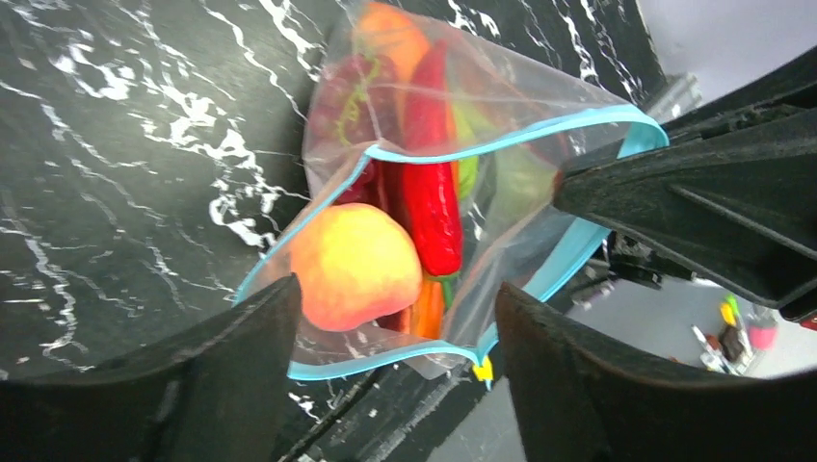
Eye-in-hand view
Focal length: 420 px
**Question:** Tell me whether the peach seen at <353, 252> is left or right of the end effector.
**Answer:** Left.

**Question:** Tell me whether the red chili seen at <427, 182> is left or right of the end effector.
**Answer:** Right.

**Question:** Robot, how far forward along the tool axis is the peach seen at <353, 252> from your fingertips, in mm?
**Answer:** ~46 mm.

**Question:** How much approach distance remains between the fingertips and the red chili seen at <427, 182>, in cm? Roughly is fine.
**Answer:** ~9 cm.

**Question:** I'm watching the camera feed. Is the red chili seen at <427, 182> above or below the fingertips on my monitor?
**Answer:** Above.

